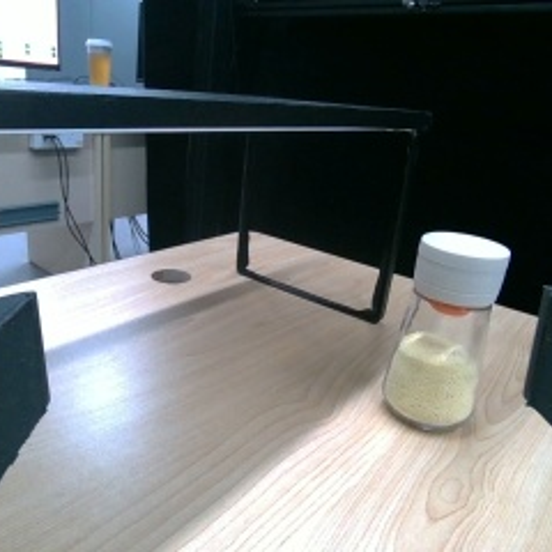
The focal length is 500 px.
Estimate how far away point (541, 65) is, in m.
1.015
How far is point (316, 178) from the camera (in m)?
1.332
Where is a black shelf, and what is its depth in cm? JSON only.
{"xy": [90, 109], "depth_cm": 23.3}
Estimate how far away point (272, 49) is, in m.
1.455
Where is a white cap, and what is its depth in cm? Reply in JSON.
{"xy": [461, 272], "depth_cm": 39.6}
